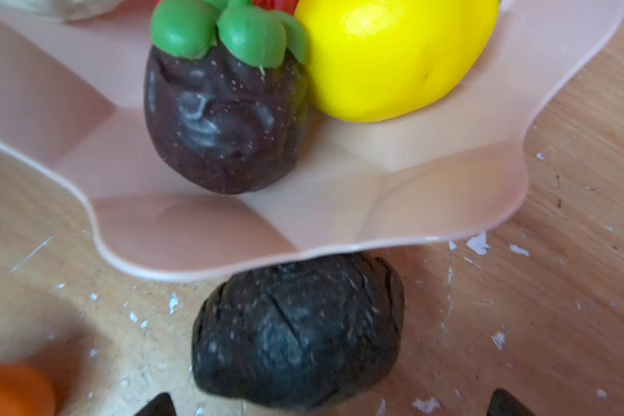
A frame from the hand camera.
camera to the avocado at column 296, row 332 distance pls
I'd estimate 9.8 cm.

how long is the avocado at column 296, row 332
It measures roughly 7.5 cm.

